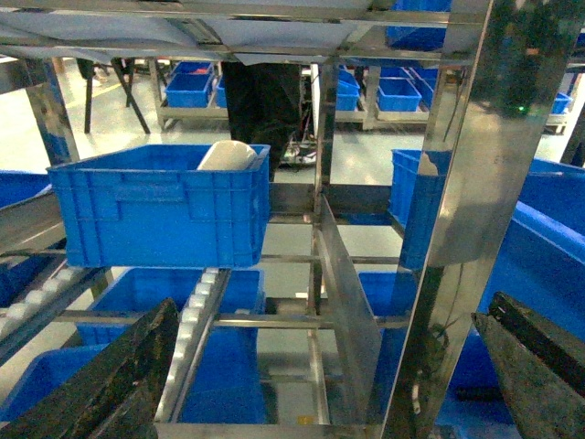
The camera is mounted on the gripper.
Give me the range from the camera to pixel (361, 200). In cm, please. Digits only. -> 101.7
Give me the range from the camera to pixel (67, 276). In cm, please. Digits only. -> 58.3
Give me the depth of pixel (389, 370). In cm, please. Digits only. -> 25.4
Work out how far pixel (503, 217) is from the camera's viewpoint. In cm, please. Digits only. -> 18.1
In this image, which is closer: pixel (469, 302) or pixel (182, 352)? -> pixel (469, 302)
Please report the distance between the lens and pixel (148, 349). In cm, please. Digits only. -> 8.1
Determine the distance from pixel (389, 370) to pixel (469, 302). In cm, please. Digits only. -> 8.1
